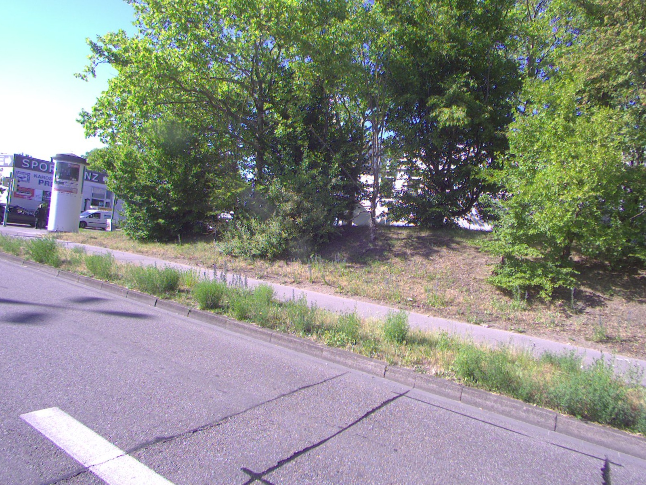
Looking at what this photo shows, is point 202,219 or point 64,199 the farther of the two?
point 64,199

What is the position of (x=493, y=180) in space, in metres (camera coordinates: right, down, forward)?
(4.85, -1.69, 11.13)

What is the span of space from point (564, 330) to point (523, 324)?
79 centimetres

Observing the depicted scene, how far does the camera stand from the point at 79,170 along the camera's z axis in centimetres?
2200

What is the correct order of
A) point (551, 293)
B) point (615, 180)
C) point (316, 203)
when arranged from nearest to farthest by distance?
point (615, 180)
point (551, 293)
point (316, 203)

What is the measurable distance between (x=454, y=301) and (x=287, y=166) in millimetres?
9916

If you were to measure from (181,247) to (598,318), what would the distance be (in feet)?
46.6

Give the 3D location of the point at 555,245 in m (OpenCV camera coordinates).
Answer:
(6.30, 0.08, 10.42)

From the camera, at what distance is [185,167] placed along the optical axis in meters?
17.7

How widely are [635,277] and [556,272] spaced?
249 centimetres

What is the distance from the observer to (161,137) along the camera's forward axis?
18792 mm

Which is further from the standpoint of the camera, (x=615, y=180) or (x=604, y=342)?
(x=615, y=180)

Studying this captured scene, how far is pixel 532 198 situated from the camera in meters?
9.33

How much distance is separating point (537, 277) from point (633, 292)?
87.8 inches

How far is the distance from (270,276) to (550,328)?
775cm

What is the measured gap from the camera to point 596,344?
737 centimetres

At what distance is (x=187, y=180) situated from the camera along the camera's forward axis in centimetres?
1694

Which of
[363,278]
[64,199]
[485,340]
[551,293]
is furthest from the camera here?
[64,199]

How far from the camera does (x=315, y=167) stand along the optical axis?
18684 millimetres

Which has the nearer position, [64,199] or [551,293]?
[551,293]

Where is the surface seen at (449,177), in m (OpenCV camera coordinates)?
(4.65, -2.29, 14.39)

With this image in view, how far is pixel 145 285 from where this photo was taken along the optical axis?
8.58 meters

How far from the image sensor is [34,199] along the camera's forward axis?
162 feet
